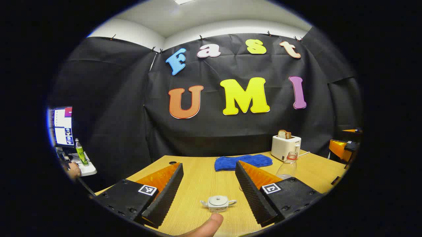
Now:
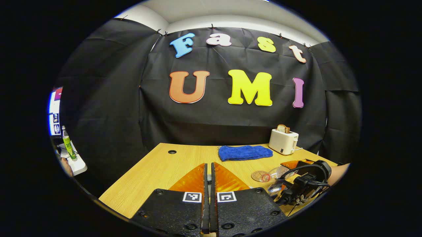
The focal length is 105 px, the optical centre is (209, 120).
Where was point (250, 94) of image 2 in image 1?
[244, 102]
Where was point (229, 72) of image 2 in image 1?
[221, 83]
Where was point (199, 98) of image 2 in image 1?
[196, 112]
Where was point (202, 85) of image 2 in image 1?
[198, 99]
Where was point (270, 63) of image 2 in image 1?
[263, 66]
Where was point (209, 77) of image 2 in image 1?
[203, 91]
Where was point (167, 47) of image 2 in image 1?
[164, 65]
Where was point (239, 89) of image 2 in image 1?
[232, 99]
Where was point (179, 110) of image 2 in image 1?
[179, 125]
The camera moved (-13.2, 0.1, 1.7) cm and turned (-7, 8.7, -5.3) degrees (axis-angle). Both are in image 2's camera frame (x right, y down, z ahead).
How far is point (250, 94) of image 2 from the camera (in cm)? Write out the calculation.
In image 1: (244, 102)
Lens distortion: too large to triangulate
Depth by eye ≈ 69.2 cm
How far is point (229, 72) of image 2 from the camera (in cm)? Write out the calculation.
In image 1: (221, 83)
Lens distortion: too large to triangulate
Depth by eye ≈ 69.5 cm
